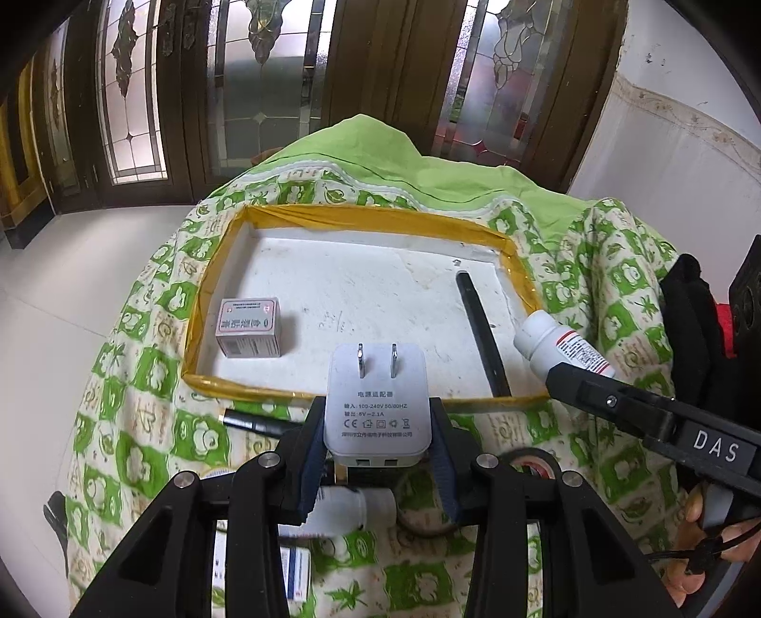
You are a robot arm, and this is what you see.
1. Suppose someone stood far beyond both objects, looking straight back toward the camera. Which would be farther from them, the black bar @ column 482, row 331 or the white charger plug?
The white charger plug.
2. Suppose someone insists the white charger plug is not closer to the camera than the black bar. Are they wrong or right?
Wrong.
